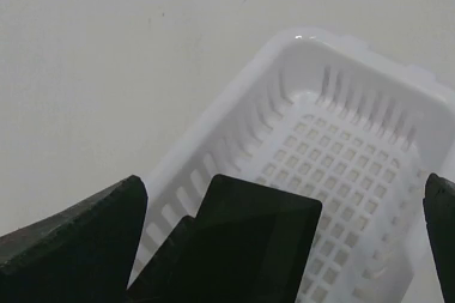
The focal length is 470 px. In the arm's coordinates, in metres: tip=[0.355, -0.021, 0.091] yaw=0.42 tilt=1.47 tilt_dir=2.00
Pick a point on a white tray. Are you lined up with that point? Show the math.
White tray: pixel (327, 121)
Where the gripper would land, going straight down: (289, 255)
Error right in the picture ≈ 0.020 m
Error up in the picture ≈ 0.076 m
Picture right, in the arm's axes = (cos(yaw), sin(yaw)) = (cos(0.42), sin(0.42)) = (0.913, 0.408)
Picture up, in the arm's axes = (-sin(yaw), cos(yaw)) = (-0.408, 0.913)
Move = error right * picture right + error up * picture up = 0.020 * (0.913, 0.408) + 0.076 * (-0.408, 0.913) = (-0.013, 0.078) m
New position = tip + move = (0.355, -0.021) + (-0.013, 0.078) = (0.342, 0.057) m
Distance to move = sqrt((-0.013)^2 + 0.078^2) = 0.079 m
Lined up (within 0.02 m)? 0.079 >= 0.02, so no
